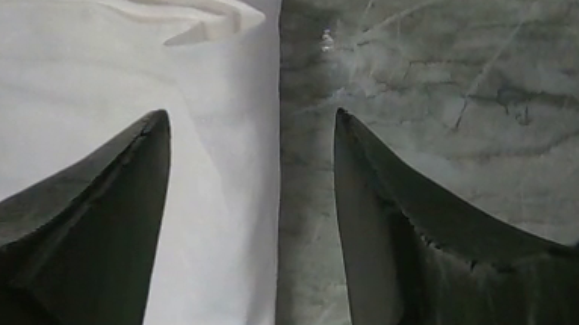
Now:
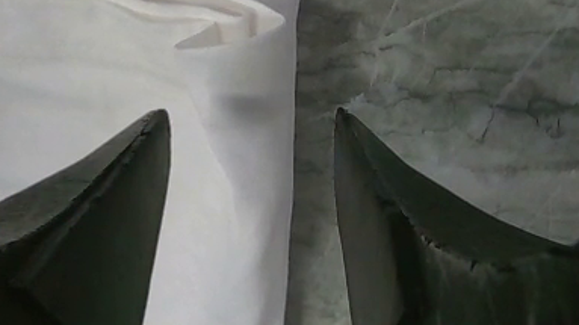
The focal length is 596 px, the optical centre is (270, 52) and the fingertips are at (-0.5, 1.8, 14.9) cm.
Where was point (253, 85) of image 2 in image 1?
[238, 79]
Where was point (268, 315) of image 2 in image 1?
[259, 300]
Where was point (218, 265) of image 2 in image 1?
[209, 253]
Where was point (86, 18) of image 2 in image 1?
[81, 20]
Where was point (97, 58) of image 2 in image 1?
[92, 57]
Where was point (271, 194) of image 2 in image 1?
[258, 184]
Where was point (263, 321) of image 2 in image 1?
[254, 306]
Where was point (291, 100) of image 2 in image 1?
[275, 94]
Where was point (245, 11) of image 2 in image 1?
[229, 10]
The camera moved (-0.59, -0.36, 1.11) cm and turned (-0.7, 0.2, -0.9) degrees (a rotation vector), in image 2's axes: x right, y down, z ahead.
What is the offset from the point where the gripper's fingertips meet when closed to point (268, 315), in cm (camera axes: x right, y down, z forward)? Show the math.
Match in image 1: (259, 300)
Lens distortion: small
Without the rotation = (259, 300) rotated by (0.7, -0.2, 0.9) degrees = (253, 291)
Shift in y = 291 − 315 = -24 px
Pixels from centre = 291 − 52 = 239 px
Depth = (focal length × move down − pixels from centre × move ahead) ÷ shift = (596 × (-0.36) − 239 × 1.11) ÷ (-24) = (-214.56 − 265.29) ÷ (-24) = -479.85 ÷ (-24) = 20.0 cm
Right of the camera = (x − centre x) × depth ÷ focal length = (268 − 270) × 20.0 ÷ 596 = -0.1 cm
Down from the camera = (y − centre y) × depth ÷ focal length = (315 − 52) × 20.0 ÷ 596 = 8.8 cm
From the fingertips = (right, down, depth) − fingertips = (-0.1, 8.8, 20.0) − (-0.5, 1.8, 14.9) = (0.4, 7.0, 5.1) cm
Is that point where the fingertips would close? no
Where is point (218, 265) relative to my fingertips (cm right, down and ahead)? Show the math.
Match in image 1: (209, 253)
Lens distortion: small
Without the rotation = (209, 253) rotated by (0.7, -0.2, 0.9) degrees = (204, 244)
Shift in y = 244 − 265 = -21 px
Pixels from centre = 244 − 52 = 192 px
Depth = (focal length × move down − pixels from centre × move ahead) ÷ shift = (596 × (-0.36) − 192 × 1.11) ÷ (-21) = (-214.56 − 213.12) ÷ (-21) = -427.68 ÷ (-21) = 20.4 cm
Right of the camera = (x − centre x) × depth ÷ focal length = (218 − 270) × 20.4 ÷ 596 = -1.8 cm
Down from the camera = (y − centre y) × depth ÷ focal length = (265 − 52) × 20.4 ÷ 596 = 7.3 cm
From the fingertips = (right, down, depth) − fingertips = (-1.8, 7.3, 20.4) − (-0.5, 1.8, 14.9) = (-1.3, 5.5, 5.5) cm
Is that point where the fingertips would close? no
